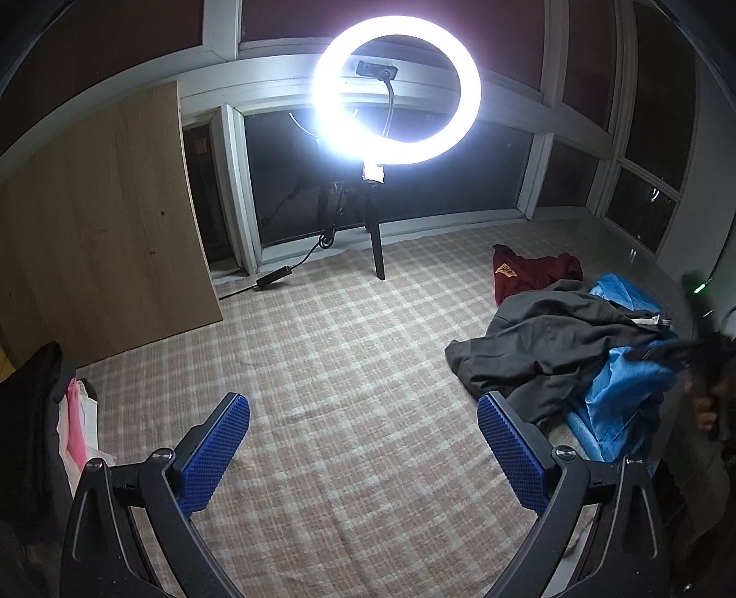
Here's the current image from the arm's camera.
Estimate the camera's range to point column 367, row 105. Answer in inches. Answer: About 15.4 inches.
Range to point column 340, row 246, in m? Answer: About 0.595 meters.
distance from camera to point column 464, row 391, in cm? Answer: About 34.7 centimeters.
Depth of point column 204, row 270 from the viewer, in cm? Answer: About 37.8 centimeters.
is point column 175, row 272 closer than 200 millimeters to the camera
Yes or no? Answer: No.
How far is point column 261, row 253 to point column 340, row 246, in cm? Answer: About 16.8 centimeters.
